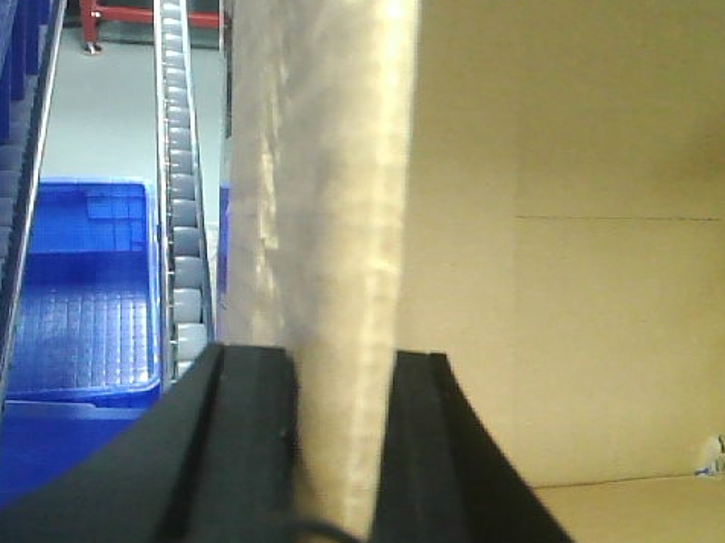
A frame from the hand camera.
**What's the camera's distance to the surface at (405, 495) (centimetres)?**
8cm

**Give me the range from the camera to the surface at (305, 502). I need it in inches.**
4in

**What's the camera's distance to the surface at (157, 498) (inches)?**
3in

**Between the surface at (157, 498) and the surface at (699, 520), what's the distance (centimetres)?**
33cm

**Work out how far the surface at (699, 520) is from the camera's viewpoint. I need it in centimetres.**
35cm

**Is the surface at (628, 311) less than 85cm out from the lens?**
yes

